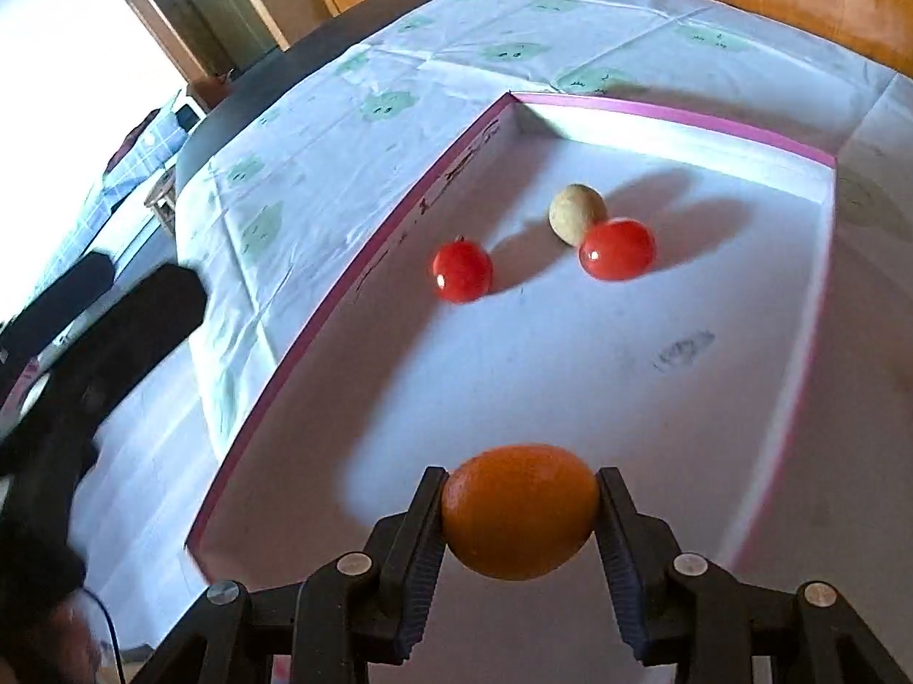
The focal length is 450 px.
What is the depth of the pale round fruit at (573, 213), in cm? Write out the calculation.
Physical span ≈ 2.6 cm
Edges: (554, 233), (597, 192)
Span in the image = √((597 - 554)² + (233 - 192)²) = 59 px
Distance from the camera = focal length × physical span / span in the image = 450 × 2.6 / 59 = 19.8 cm
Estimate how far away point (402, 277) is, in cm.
21.7
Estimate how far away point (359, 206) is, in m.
0.267
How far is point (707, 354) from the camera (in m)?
0.162
